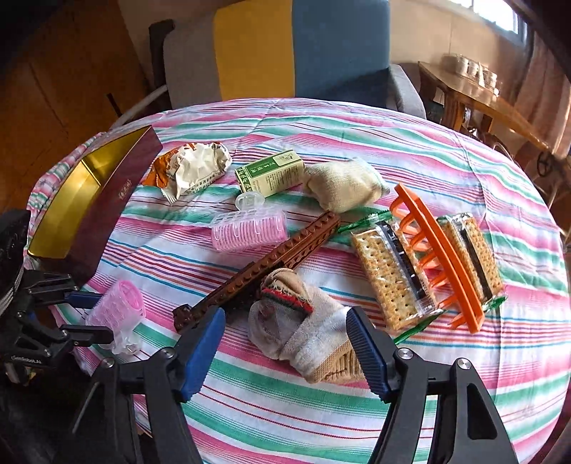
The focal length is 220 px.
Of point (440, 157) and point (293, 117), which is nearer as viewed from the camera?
point (440, 157)

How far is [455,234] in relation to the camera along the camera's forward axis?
161 mm

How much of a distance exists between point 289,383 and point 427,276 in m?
0.14

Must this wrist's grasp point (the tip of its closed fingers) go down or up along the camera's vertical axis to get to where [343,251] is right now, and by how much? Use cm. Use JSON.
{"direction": "up", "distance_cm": 3.6}

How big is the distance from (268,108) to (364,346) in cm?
40.9

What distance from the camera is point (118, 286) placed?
0.16m

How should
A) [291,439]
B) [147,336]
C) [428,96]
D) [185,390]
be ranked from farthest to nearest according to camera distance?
1. [428,96]
2. [147,336]
3. [291,439]
4. [185,390]

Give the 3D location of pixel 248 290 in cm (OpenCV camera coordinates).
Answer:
(-2.7, 2.9, 15.7)

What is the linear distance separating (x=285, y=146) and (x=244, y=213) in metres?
0.14

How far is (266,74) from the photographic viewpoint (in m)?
0.71

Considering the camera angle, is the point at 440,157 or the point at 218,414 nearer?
the point at 218,414

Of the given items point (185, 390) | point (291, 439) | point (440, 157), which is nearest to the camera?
point (185, 390)

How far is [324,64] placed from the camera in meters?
0.61

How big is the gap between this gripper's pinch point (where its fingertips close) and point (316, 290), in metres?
0.02

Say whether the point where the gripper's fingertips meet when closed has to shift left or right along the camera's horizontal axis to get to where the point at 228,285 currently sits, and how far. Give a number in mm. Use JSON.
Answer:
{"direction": "left", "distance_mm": 43}

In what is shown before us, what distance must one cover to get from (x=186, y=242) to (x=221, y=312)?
0.13 m

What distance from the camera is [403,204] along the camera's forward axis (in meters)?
0.21

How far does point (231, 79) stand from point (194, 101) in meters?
0.27

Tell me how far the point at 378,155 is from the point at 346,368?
0.25m

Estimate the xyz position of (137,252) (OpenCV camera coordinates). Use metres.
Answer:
(-0.169, 0.002, 0.210)

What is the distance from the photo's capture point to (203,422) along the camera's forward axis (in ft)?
0.40

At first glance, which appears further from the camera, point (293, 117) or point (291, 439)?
point (293, 117)

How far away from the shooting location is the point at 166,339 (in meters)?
0.16

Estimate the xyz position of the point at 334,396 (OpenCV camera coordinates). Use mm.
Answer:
(35, 103, 127)

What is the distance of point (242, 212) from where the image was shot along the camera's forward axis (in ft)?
0.62

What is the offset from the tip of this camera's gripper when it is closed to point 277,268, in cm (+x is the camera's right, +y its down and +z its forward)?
(-0.7, -2.3, 3.4)

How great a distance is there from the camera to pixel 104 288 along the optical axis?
0.19 metres
